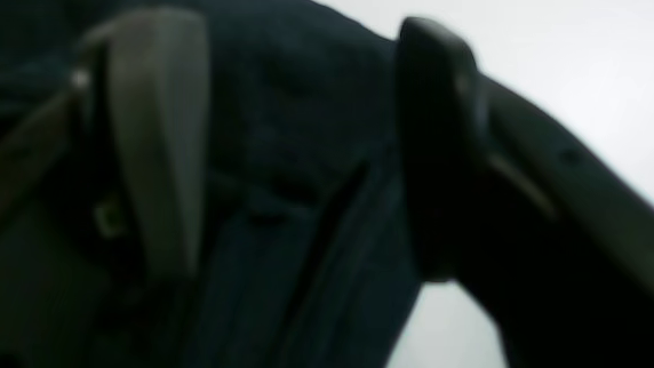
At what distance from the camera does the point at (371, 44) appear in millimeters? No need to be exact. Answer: roughly 148 millimeters
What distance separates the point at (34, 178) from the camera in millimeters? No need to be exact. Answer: roughly 74 millimeters
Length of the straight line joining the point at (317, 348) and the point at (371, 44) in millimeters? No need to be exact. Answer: roughly 70 millimeters
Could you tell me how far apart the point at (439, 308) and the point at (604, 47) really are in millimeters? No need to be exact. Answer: roughly 87 millimeters
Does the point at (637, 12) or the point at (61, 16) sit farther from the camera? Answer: the point at (637, 12)
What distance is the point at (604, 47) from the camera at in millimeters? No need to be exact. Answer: roughly 176 millimeters
